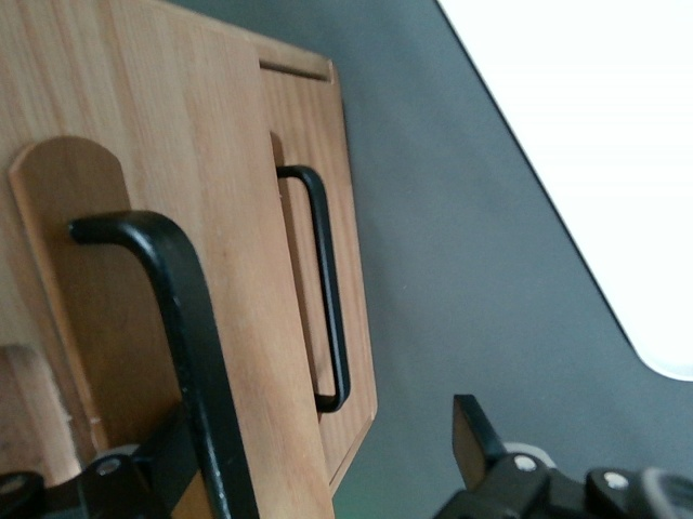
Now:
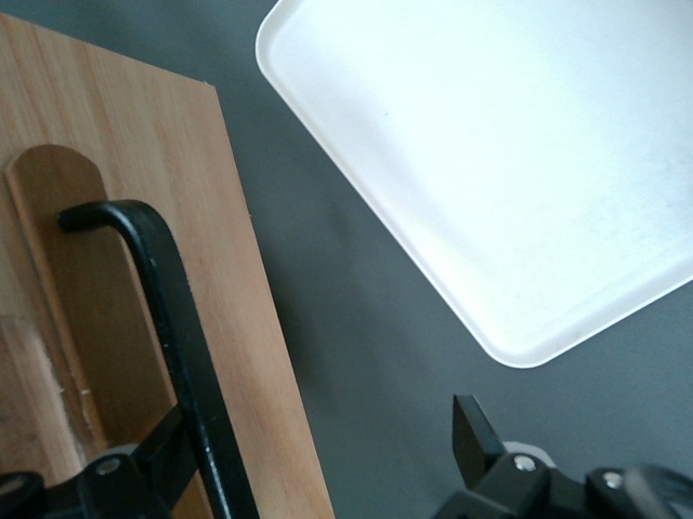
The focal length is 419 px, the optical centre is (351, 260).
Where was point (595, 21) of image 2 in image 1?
out of view
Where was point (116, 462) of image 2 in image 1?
on the gripper
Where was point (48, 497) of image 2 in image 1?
on the gripper
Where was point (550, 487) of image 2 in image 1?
on the gripper
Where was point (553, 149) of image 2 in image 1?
out of view
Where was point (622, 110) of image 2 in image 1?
out of view
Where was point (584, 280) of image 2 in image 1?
out of view
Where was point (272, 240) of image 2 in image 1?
[395, 191]
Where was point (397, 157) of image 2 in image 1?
[584, 114]
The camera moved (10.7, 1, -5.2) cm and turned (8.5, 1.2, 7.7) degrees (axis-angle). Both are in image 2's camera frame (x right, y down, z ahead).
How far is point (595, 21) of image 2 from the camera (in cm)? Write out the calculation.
Match in image 1: out of view, so can't triangulate
Depth by eye ≈ 29.8 cm
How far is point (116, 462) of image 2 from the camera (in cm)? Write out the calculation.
Match in image 1: it moves with the camera, so can't triangulate
Depth by eye ≈ 9.8 cm
